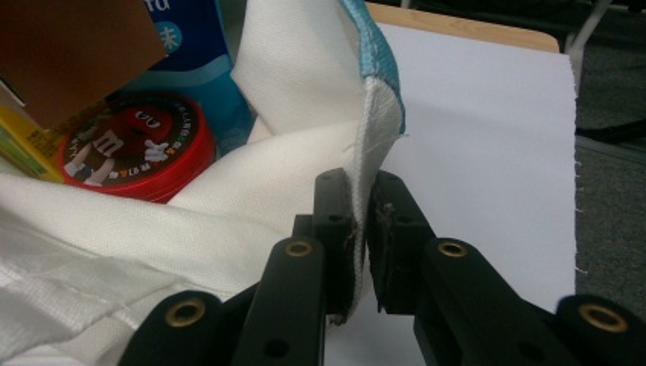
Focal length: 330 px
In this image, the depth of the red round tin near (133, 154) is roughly 14 centimetres.
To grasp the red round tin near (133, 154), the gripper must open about 7 centimetres.
